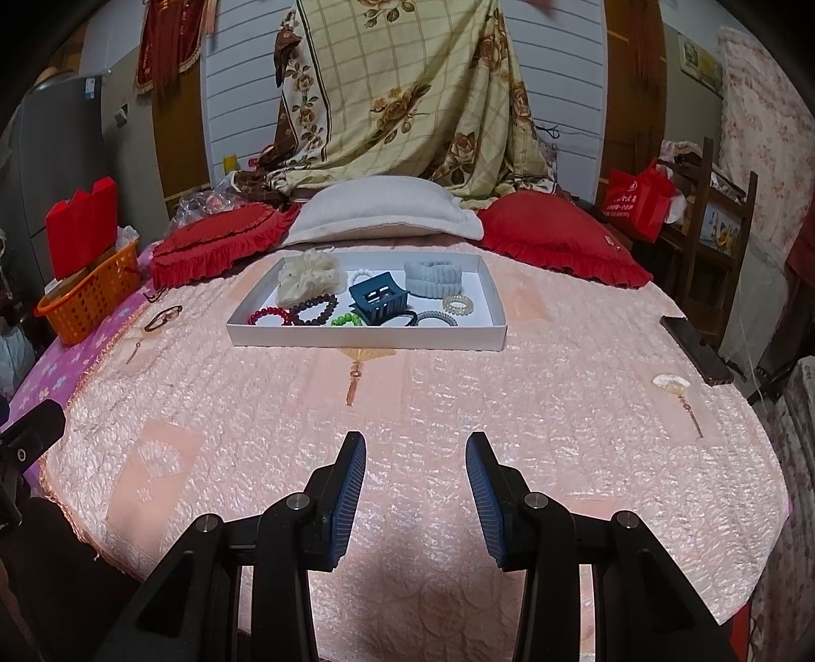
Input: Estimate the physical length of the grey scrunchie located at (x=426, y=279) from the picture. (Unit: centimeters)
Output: 7.7 centimeters
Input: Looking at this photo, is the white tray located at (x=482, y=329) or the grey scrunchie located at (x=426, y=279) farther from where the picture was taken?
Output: The grey scrunchie
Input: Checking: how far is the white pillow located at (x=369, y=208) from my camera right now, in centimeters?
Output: 55.2 centimeters
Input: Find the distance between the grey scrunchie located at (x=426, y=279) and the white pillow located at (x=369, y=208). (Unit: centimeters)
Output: 25.1 centimeters
